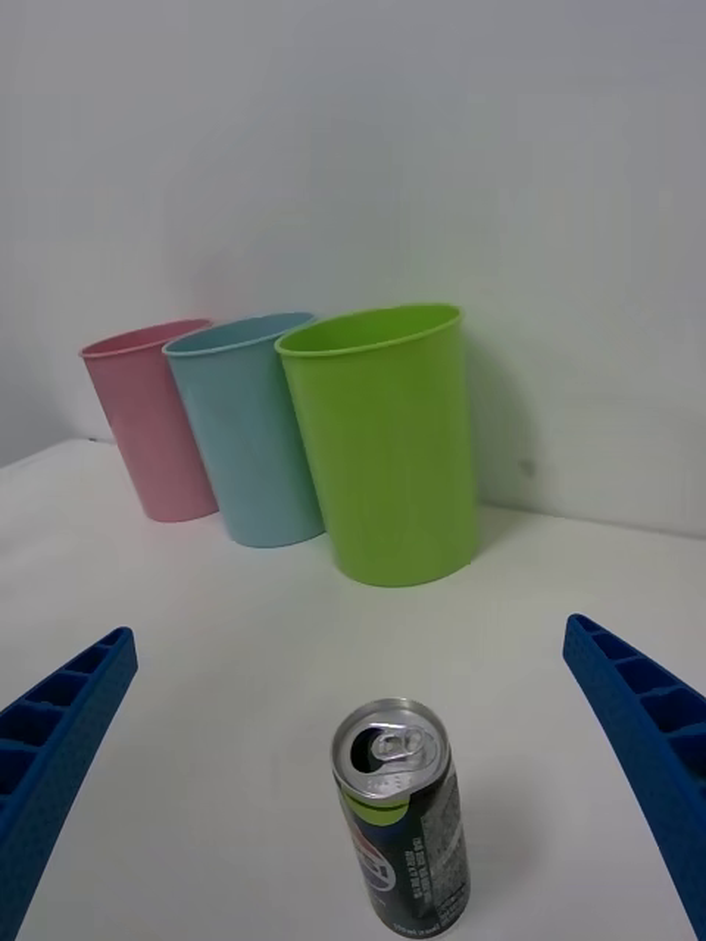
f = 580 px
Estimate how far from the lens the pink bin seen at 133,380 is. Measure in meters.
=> around 0.645 meters
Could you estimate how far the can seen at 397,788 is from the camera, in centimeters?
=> around 23.3 centimeters
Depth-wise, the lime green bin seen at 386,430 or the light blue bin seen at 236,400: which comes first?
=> the lime green bin
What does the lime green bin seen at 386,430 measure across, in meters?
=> around 0.142 meters
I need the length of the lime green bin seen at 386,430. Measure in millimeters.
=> around 264 millimeters
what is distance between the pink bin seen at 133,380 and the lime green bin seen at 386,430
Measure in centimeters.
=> around 33.4 centimeters
